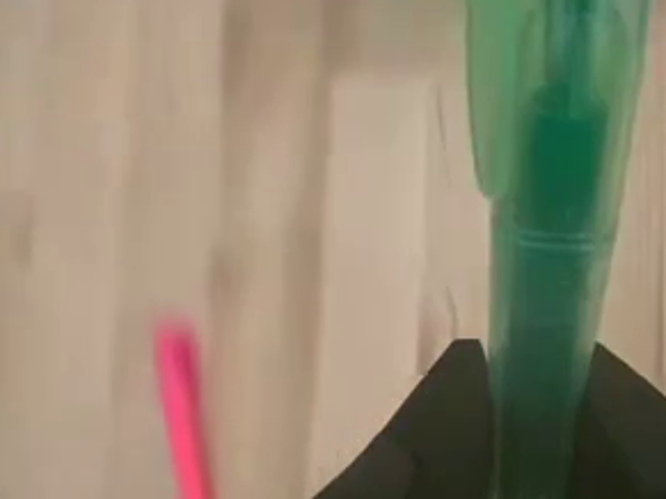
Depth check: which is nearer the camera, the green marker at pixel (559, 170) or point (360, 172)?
The green marker at pixel (559, 170).
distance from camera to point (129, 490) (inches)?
13.1in.
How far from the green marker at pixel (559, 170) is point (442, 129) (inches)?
9.2in.
